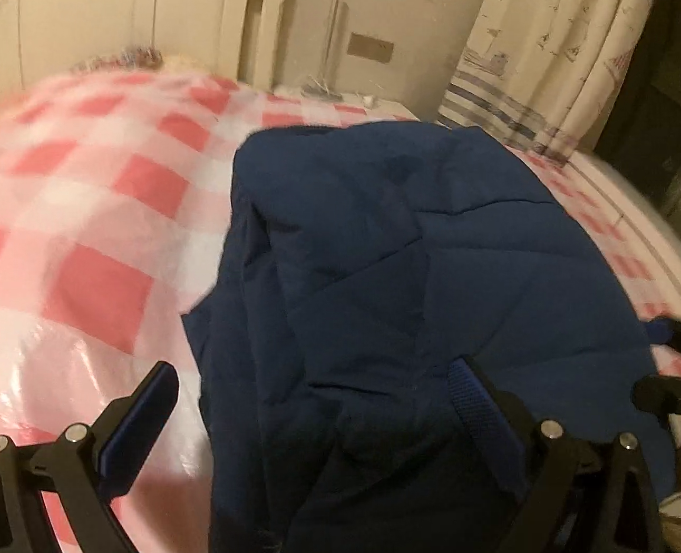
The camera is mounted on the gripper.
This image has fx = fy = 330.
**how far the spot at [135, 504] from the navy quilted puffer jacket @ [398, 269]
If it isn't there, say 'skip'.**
0.150 metres

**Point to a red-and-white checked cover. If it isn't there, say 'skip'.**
[50, 253]

